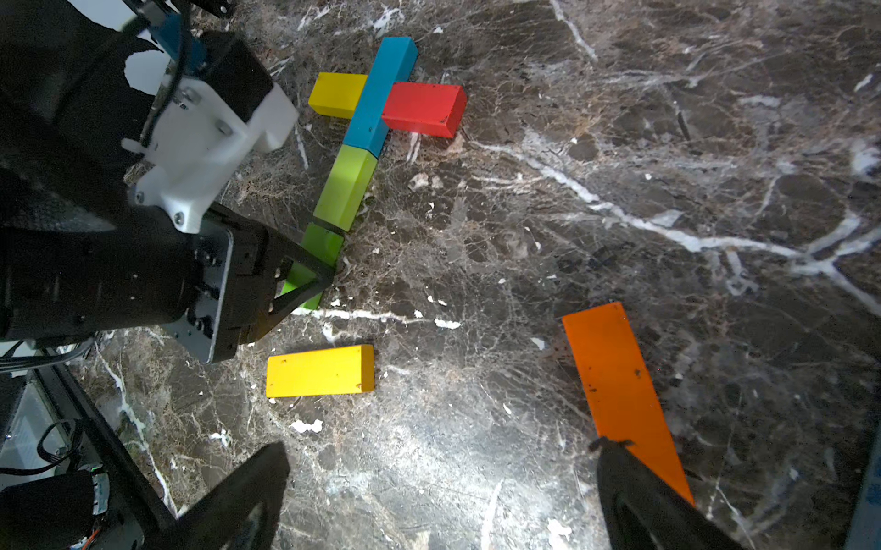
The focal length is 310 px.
**Question:** can u tell if the yellow block at pixel (320, 371) is left or right of gripper
**Answer:** Left.

**Question:** depth from camera for the yellow block at pixel (320, 371)
Report lengths in millimetres.
**Answer:** Approx. 220 mm.

